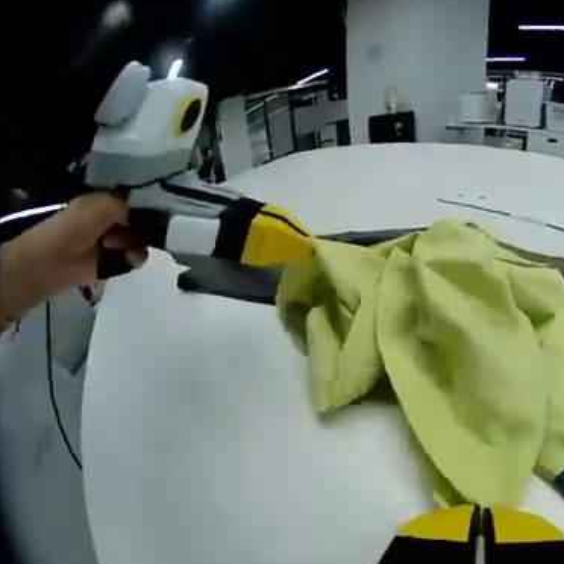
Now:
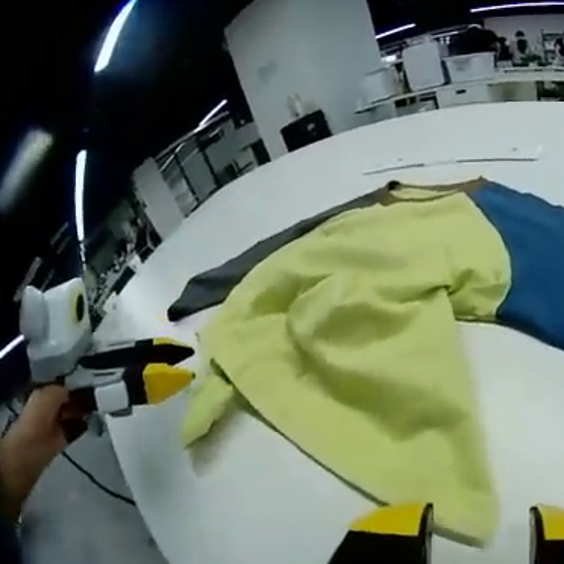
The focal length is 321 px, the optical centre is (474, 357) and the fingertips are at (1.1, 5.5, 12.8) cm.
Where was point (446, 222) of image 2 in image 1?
[539, 306]
